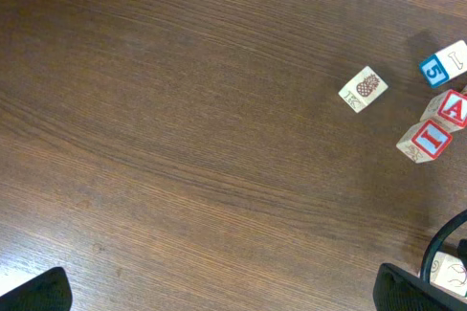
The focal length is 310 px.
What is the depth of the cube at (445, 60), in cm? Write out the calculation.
Real span ≈ 3.0 cm
Edge pixels: (440, 51), (454, 77)
Apparent span = √((454 − 440)² + (77 − 51)²) = 30 px
Distance from the camera = focal length × real span ÷ apparent span = 310 × 3.0 ÷ 30 = 31.0 cm
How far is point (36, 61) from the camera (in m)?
0.366
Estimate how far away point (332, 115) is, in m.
0.339
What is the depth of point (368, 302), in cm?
31.8
